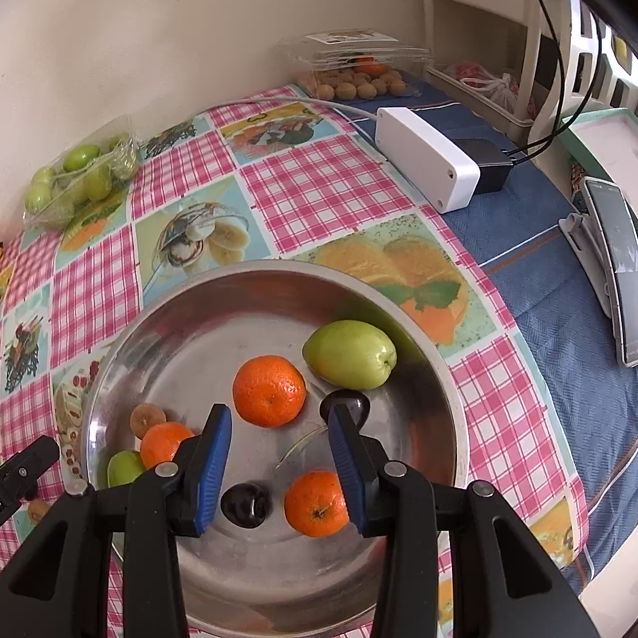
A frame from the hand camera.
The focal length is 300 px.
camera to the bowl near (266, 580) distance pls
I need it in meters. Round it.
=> Somewhere near 0.14m.
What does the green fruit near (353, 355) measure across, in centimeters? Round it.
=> About 5cm across.
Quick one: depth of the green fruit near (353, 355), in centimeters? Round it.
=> The camera is 15cm from the green fruit near (353, 355).
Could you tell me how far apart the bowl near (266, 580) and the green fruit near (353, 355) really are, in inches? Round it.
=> Close to 6in.
